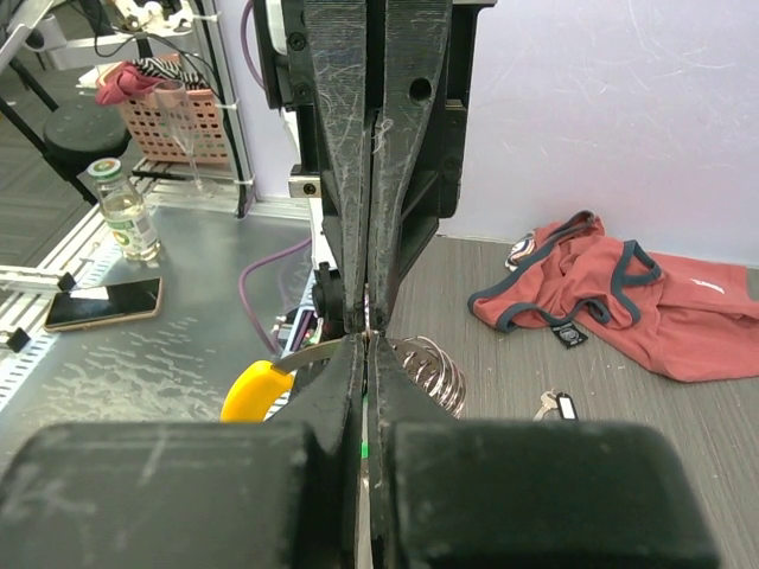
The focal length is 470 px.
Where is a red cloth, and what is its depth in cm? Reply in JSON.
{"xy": [127, 83], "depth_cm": 84.8}
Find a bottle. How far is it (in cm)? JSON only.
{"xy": [125, 212], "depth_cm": 72.2}
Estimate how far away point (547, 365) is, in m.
0.64
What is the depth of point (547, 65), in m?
0.67
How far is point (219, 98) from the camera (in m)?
0.75
